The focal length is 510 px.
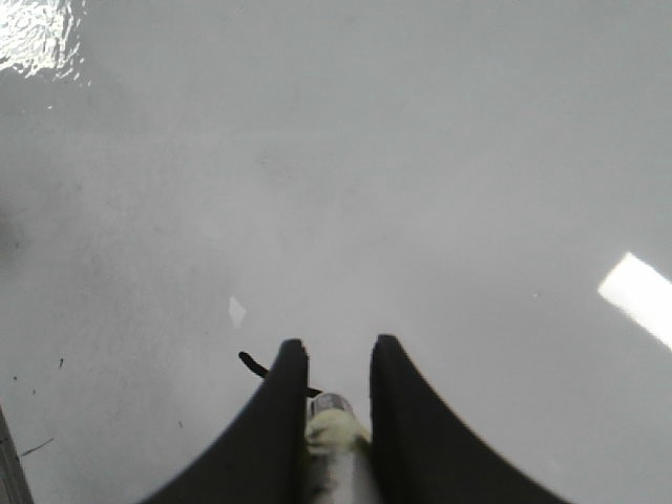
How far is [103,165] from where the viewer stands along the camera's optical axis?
25.9 cm

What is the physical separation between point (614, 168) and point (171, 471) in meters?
0.200

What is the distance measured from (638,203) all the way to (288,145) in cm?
14.1

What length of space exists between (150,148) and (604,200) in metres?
0.203

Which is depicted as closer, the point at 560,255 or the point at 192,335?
the point at 560,255

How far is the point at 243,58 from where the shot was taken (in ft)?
0.842

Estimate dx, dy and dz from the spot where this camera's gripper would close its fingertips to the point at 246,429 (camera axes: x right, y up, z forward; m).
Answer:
(-0.015, 0.003, -0.039)

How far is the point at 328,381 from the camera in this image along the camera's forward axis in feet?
0.630

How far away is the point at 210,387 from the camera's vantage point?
0.660ft

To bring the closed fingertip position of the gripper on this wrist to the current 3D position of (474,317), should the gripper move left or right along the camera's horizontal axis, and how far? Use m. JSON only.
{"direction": "right", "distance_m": 0.048}

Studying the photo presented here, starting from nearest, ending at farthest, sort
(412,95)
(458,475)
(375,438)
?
1. (458,475)
2. (375,438)
3. (412,95)

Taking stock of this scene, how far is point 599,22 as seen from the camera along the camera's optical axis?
21.1 centimetres

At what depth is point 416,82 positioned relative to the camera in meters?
0.221

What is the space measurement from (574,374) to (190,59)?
229mm

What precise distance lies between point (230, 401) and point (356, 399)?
0.049 meters

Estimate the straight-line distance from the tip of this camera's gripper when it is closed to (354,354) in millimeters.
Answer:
76

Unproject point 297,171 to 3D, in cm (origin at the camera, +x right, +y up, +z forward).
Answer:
(-1.9, 3.0, 22.4)

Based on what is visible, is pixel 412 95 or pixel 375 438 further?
pixel 412 95

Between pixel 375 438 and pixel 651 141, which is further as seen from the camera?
pixel 651 141

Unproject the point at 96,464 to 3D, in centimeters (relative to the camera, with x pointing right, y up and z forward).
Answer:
(-9.6, -8.8, 20.4)

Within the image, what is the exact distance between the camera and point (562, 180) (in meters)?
0.194

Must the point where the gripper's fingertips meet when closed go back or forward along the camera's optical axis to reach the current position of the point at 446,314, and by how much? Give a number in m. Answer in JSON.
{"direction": "forward", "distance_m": 0.070}

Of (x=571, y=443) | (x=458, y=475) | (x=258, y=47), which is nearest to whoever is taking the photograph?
(x=458, y=475)

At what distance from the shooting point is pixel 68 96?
28.6cm

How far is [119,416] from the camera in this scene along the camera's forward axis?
0.208 m

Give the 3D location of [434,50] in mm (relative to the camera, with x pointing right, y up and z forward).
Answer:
(41, 82, 224)

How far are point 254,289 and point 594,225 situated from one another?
0.132m
